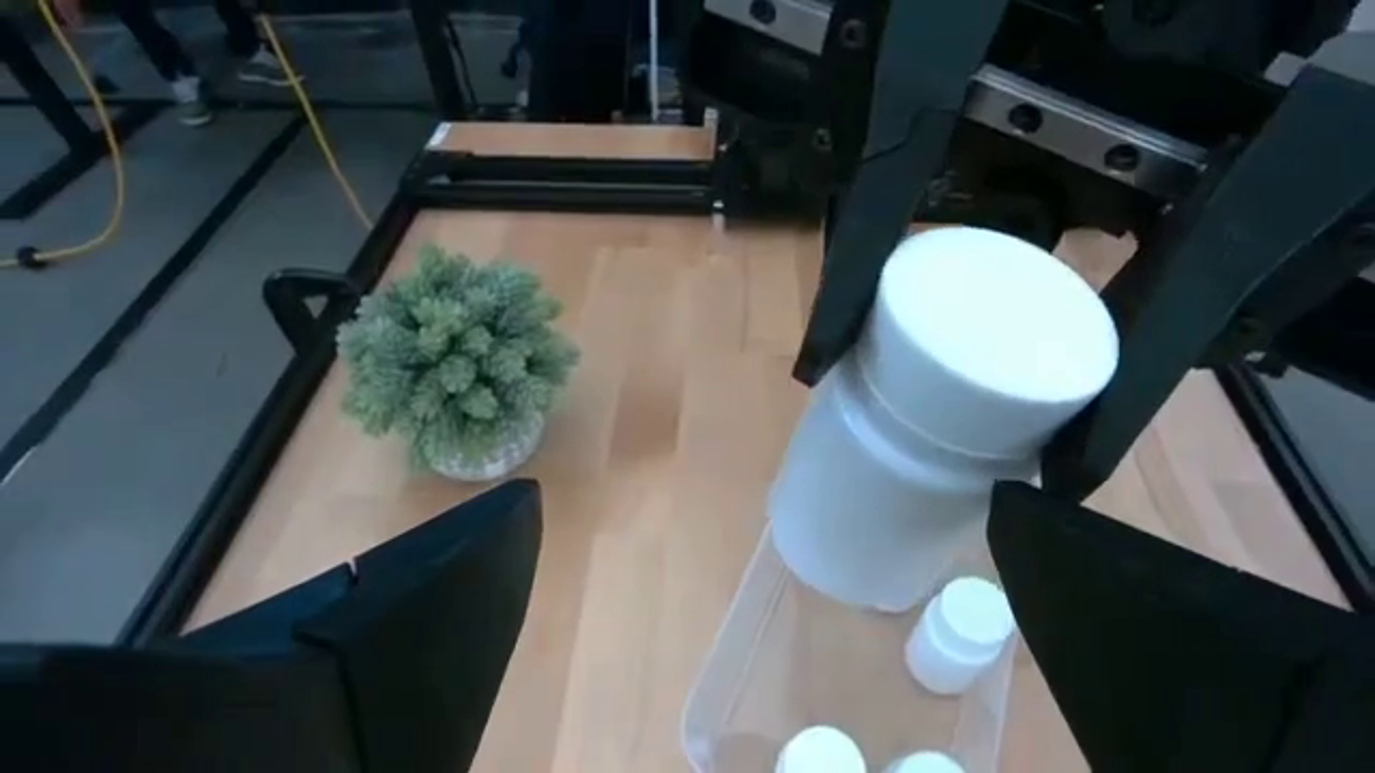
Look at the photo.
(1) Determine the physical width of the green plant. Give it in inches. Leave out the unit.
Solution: 5.3
